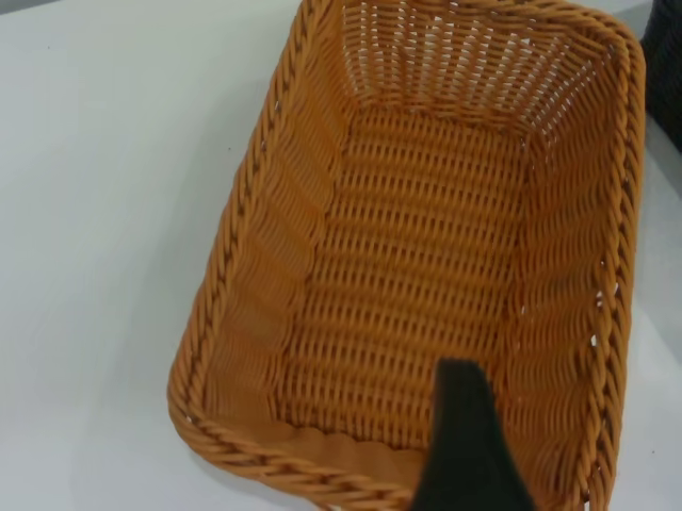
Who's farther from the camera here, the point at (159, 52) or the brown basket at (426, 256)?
The point at (159, 52)
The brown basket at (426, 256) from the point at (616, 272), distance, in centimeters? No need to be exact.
14 centimeters
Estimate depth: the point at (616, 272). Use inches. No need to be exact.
14 inches
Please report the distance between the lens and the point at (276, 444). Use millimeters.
336 millimeters
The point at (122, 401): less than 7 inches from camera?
No
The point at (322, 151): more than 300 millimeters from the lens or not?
Yes
